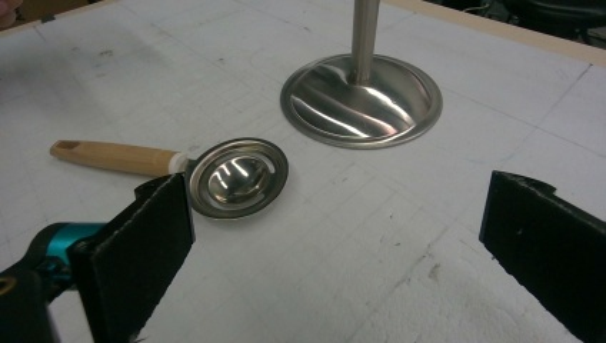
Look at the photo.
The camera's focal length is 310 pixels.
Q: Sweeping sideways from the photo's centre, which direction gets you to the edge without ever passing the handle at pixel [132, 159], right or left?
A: right
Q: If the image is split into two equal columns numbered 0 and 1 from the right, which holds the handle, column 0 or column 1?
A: column 1
